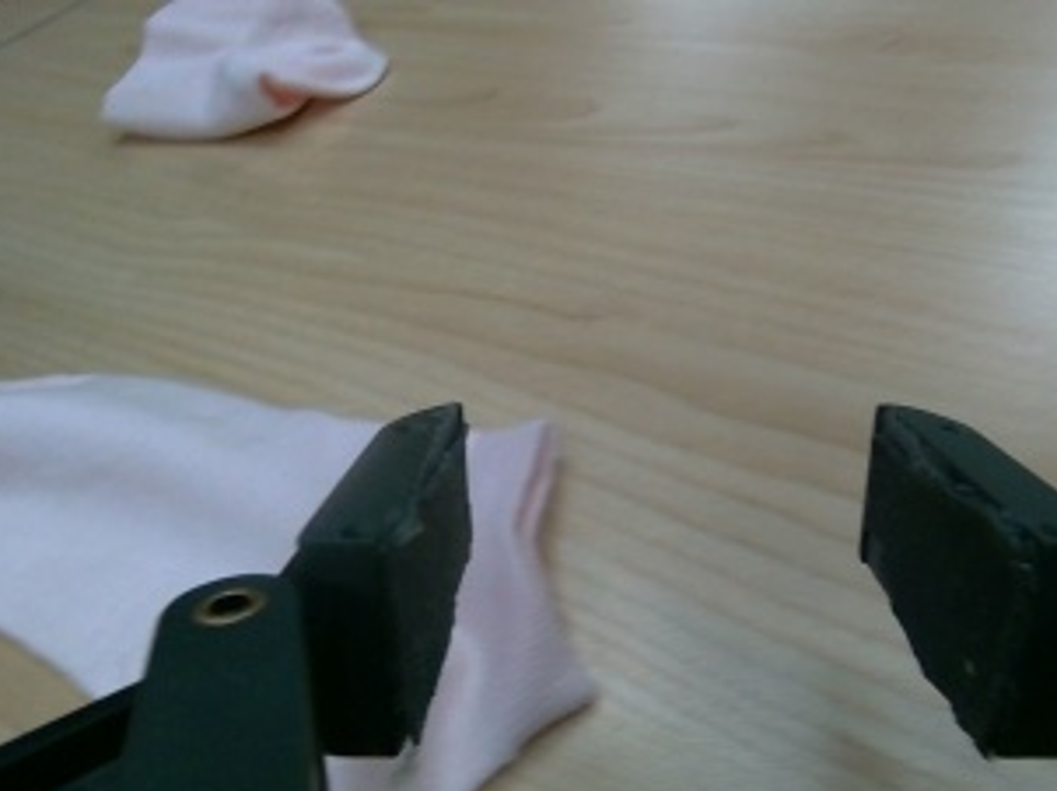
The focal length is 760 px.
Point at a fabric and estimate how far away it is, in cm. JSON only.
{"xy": [239, 61], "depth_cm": 27.9}
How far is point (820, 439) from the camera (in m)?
0.16
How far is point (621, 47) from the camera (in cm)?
28.6
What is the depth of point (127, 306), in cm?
22.9
